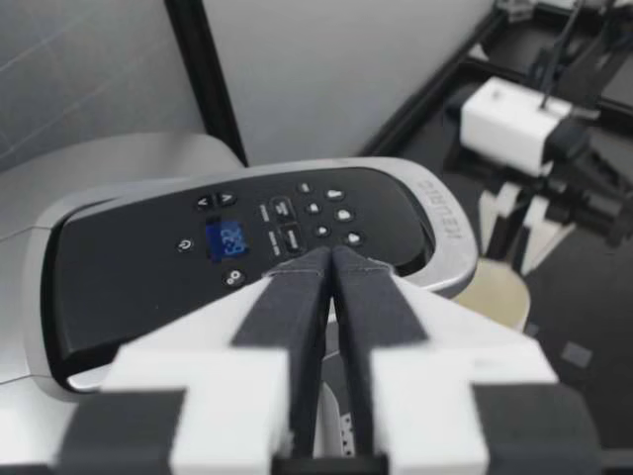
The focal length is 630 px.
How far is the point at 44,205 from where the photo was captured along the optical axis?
334 millimetres

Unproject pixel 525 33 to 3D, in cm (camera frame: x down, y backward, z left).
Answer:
(-26.0, -81.2, -24.4)

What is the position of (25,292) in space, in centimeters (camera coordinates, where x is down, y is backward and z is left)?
(2.7, -28.9, 14.3)

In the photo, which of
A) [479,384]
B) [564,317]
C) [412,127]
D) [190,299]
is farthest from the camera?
[412,127]

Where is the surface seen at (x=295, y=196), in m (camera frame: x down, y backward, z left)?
(-0.019, -0.318, 0.021)

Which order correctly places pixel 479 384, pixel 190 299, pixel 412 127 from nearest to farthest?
pixel 479 384 → pixel 190 299 → pixel 412 127

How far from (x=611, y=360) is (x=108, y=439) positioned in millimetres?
569

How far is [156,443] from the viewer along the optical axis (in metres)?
0.054

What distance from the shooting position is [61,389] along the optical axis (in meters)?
0.256

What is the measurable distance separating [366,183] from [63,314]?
157 millimetres

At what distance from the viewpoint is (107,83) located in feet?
1.435

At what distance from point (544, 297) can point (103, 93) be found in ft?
1.387

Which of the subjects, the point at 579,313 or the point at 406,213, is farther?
the point at 579,313

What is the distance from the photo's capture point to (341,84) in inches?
25.74

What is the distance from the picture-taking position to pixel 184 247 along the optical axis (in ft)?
0.963

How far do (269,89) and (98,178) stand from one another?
0.250 meters

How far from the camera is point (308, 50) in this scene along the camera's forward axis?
1.927ft

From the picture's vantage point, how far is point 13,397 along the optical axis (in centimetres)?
25.5

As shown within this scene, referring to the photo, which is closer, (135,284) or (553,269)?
(135,284)

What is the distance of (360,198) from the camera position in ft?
1.047

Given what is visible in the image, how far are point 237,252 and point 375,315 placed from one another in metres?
0.217

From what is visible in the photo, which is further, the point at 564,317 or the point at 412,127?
the point at 412,127

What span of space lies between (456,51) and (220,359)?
2.574 ft
